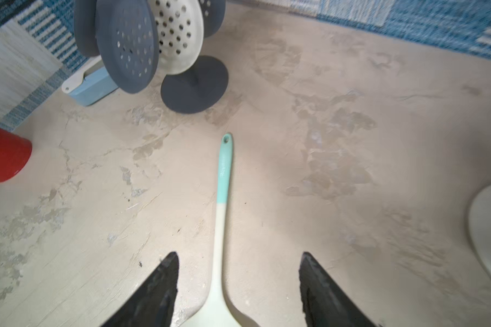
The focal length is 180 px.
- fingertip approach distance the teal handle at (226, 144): 212 millimeters.
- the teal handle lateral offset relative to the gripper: 22 millimeters to the left.
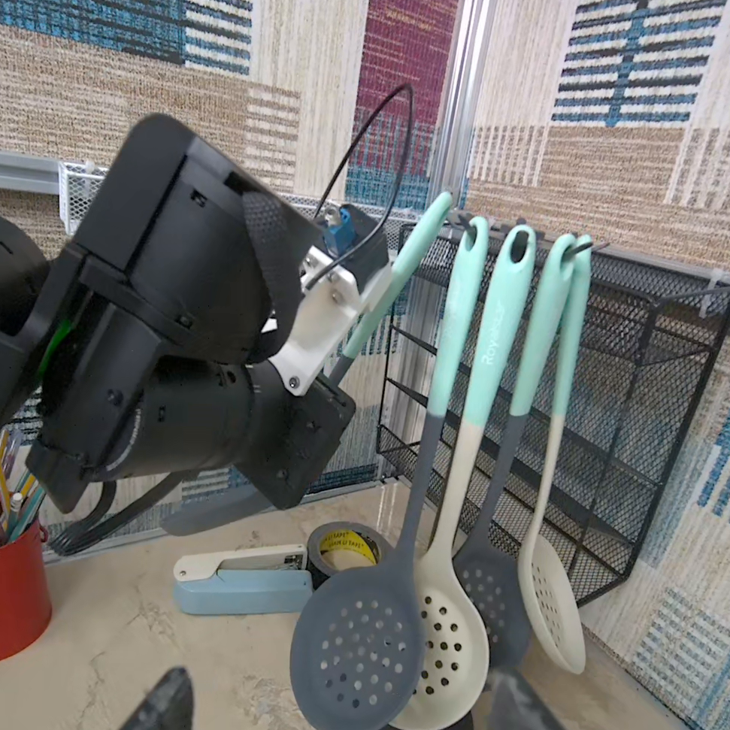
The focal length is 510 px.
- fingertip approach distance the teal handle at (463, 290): 240 millimeters.
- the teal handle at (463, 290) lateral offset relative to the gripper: 70 millimeters to the right.
